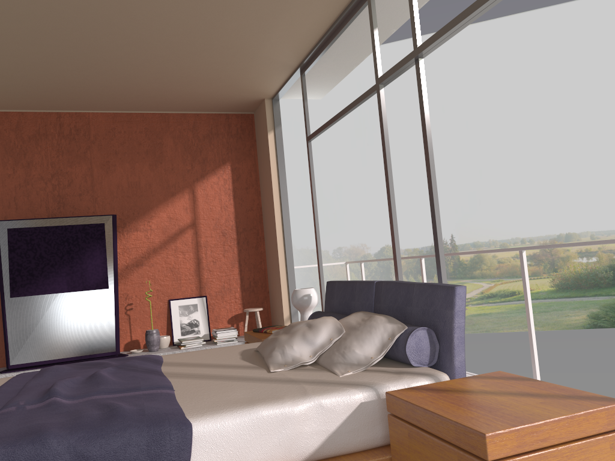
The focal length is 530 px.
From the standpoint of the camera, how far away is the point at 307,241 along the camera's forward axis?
2431 cm

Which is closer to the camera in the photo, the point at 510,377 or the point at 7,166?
the point at 510,377

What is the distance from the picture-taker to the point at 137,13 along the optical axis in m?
4.14

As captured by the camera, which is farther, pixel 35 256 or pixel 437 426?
pixel 35 256

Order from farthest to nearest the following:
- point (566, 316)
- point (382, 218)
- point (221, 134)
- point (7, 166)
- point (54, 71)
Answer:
point (382, 218)
point (566, 316)
point (221, 134)
point (7, 166)
point (54, 71)

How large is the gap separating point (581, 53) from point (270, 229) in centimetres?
1909

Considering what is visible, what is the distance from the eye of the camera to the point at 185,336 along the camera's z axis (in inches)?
253

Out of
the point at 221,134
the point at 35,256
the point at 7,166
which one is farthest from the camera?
the point at 221,134

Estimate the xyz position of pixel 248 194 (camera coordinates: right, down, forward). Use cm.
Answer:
(-76, -46, 693)

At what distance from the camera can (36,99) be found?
5.84 metres

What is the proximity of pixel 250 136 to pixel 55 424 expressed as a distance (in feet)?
17.8

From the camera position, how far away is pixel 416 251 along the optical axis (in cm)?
2259

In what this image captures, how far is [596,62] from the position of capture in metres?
20.4

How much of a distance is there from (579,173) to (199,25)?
64.7ft

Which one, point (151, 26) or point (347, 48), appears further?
point (347, 48)

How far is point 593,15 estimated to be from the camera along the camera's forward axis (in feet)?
67.3

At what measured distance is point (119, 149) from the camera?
6452mm

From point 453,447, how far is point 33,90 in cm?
552

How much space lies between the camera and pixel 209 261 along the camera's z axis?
6.69m

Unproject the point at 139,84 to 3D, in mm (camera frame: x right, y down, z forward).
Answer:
(-1788, -1552, 5653)

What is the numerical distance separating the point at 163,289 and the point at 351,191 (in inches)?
699

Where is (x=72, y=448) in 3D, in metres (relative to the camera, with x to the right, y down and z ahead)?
(-0.80, 0.74, 1.80)

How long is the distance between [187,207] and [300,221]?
58.6 ft
